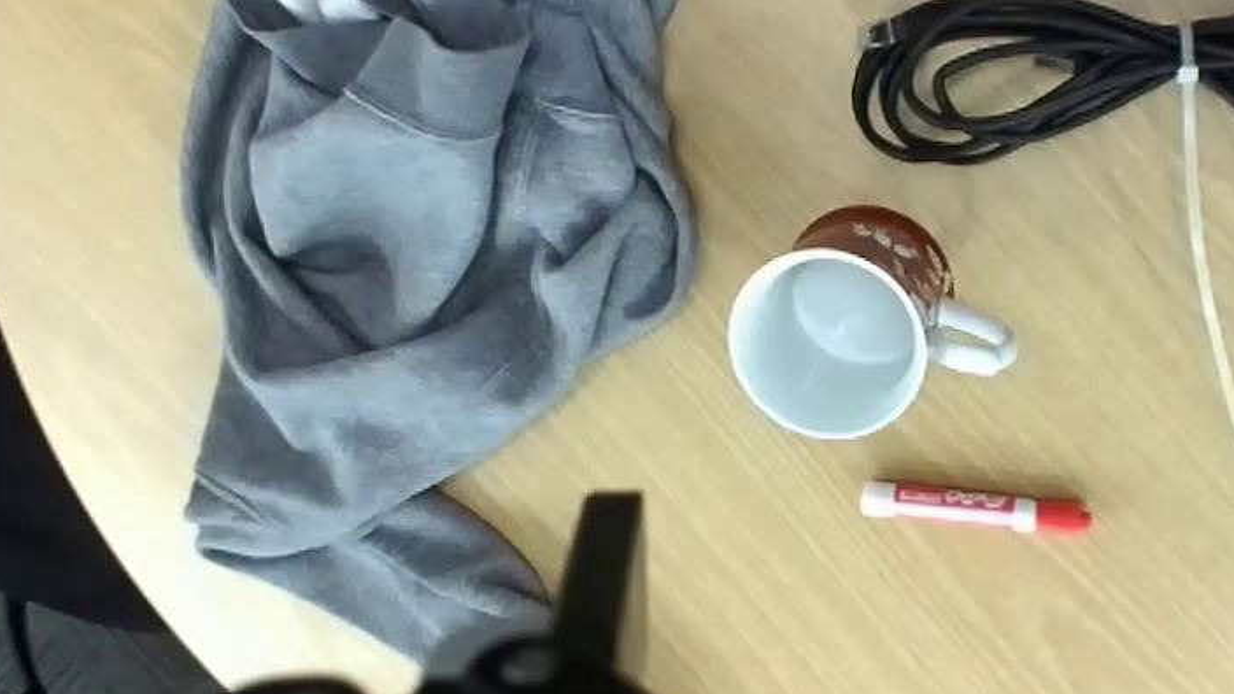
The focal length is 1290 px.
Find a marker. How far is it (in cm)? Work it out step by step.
Pixel: (956, 505)
Endpoints: (861, 497), (1091, 521)
Apparent size = √((1091 − 861)² + (521 − 497)²) = 231 px
Actual size ≈ 12.1 cm
Distance from the camera = focal length × actual size / apparent size = 1290 × 12.1 / 231 = 67.6 cm
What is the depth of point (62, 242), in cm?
79.9
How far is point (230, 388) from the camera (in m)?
0.717
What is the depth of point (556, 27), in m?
0.594
